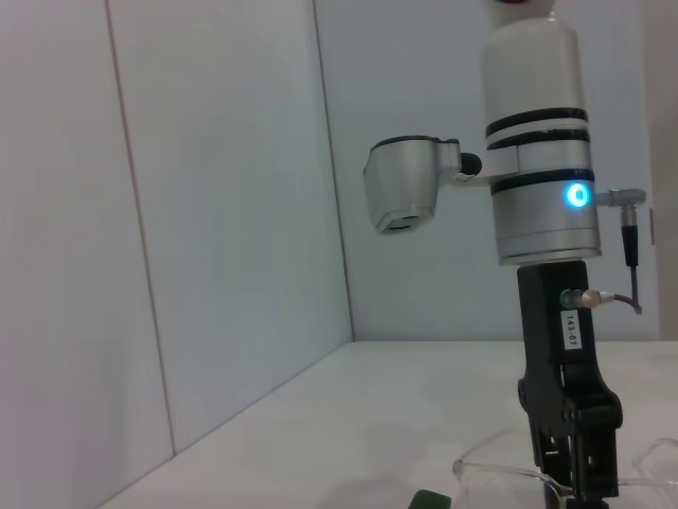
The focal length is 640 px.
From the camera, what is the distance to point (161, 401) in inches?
22.14

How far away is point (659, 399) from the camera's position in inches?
23.04

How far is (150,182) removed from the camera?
57.2 centimetres

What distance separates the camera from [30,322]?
454 mm

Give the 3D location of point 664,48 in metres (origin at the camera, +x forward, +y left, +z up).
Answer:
(0.704, -0.360, 0.226)

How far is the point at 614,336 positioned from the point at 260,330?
0.426 metres

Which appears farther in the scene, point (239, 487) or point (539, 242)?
point (239, 487)

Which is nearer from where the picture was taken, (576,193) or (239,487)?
(576,193)

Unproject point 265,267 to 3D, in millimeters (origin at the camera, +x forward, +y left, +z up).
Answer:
(717, 74, -11)

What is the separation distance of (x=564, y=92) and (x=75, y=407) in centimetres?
39.5

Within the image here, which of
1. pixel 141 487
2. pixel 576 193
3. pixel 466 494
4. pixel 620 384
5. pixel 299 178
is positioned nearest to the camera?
pixel 576 193

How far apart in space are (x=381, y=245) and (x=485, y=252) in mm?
138

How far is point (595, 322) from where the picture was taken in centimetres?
79.1

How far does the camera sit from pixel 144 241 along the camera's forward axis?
55.9cm

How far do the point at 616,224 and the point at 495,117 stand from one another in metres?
0.481

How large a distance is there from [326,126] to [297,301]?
25.1cm

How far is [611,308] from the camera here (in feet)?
2.570

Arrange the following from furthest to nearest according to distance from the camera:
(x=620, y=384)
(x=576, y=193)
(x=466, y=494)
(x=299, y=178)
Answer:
(x=299, y=178) → (x=620, y=384) → (x=466, y=494) → (x=576, y=193)

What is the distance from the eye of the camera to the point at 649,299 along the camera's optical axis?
0.765m

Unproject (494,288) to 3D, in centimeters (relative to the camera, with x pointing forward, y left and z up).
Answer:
(82.4, -20.7, -4.0)

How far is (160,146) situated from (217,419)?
26.5cm

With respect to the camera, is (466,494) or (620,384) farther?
(620,384)

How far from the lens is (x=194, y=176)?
2.041 feet
